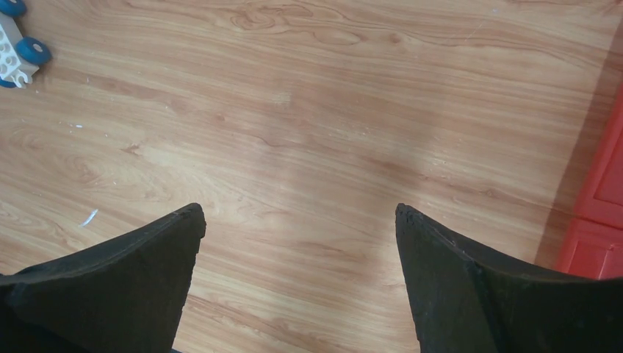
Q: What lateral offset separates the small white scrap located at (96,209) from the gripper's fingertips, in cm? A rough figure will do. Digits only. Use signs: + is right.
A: -24
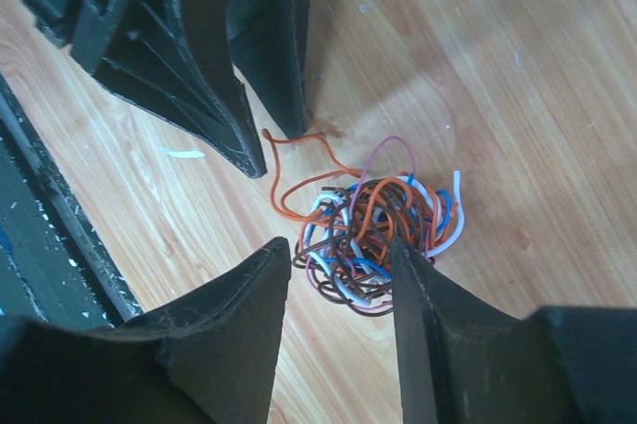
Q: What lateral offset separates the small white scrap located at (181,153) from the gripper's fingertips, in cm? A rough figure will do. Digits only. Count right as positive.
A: -10
